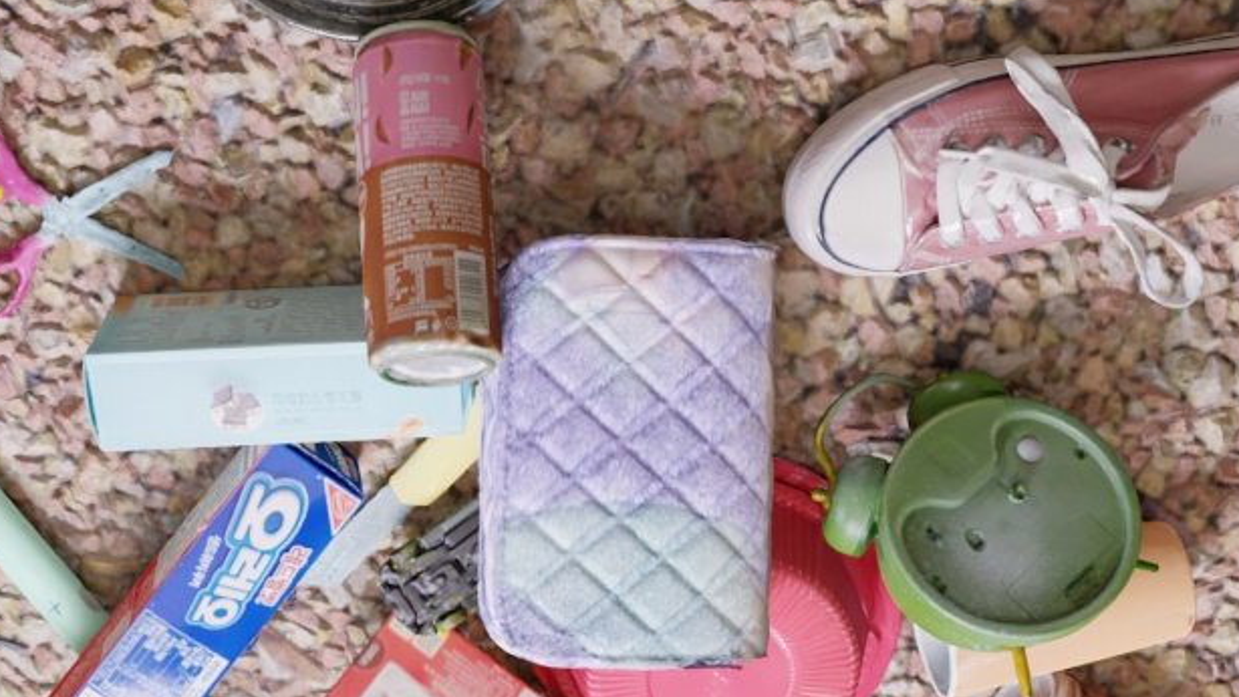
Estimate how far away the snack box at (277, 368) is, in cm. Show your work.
Opposite edges: (87, 407), (472, 390)
True size ~ 17.9 cm
Size in the image = sqrt((472 - 87)**2 + (407 - 390)**2) = 385 px
Focal length ~ 1850 px
Depth = focal length * true size / size in the image = 1850 * 17.9 / 385 = 86.0 cm
